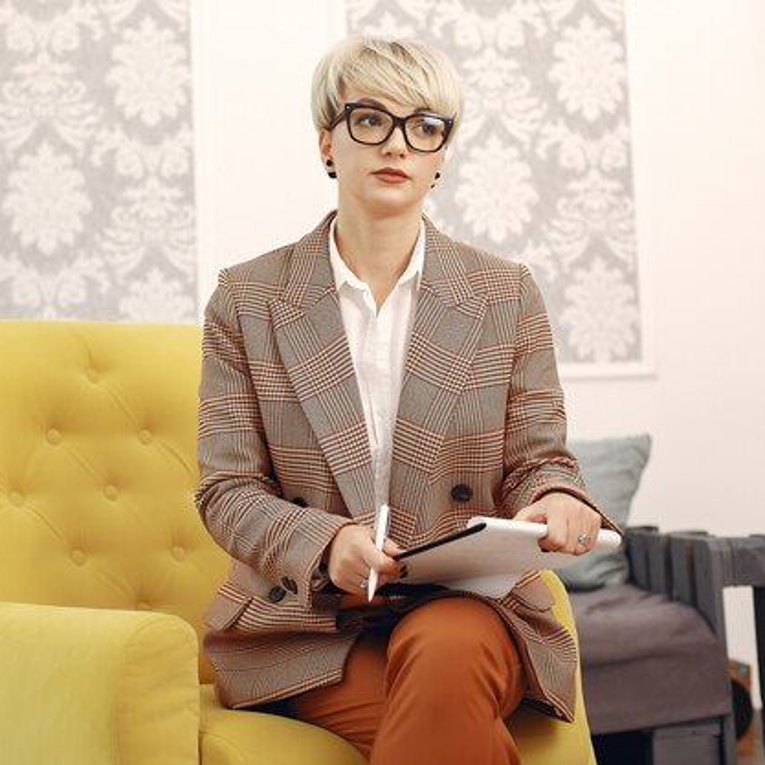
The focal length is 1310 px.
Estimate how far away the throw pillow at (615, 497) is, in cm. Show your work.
Endpoints: (611, 437), (596, 590)
Actual span ≈ 37.0 cm
Span in the image = sqrt((611 - 596)^2 + (590 - 437)^2) = 154 px
Distance = focal length * actual span / span in the image = 1310 * 37.0 / 154 = 314.7 cm
